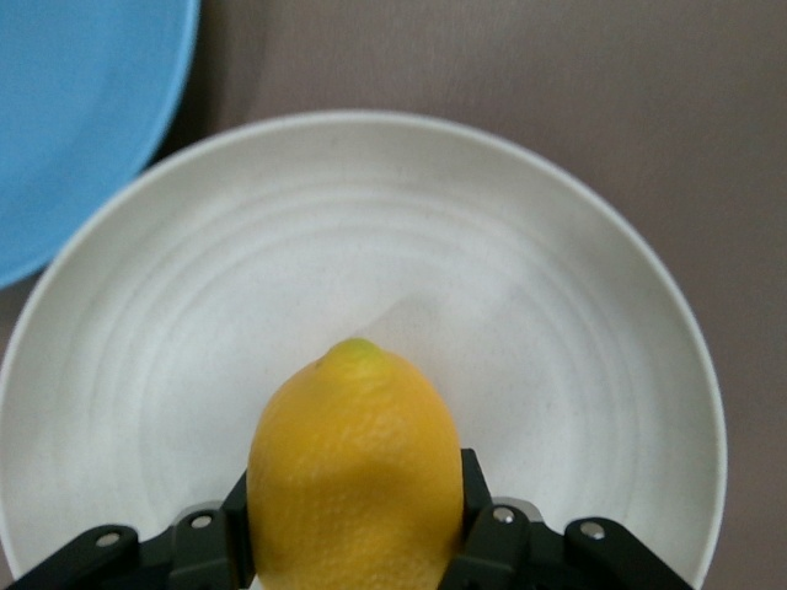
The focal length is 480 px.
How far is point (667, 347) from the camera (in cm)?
15.4
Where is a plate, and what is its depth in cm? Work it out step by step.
Pixel: (529, 283)
Opposite edges: (12, 341), (708, 351)
Span in pixels = sqrt((708 - 12)**2 + (351 - 341)**2) = 696 px
True span ~ 21.3 cm
Distance from the camera = focal length * true span / span in pixels = 480 * 21.3 / 696 = 14.7 cm
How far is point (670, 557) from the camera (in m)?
0.164
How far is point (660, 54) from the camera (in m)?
0.155
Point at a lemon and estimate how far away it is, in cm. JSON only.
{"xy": [354, 473], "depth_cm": 11.1}
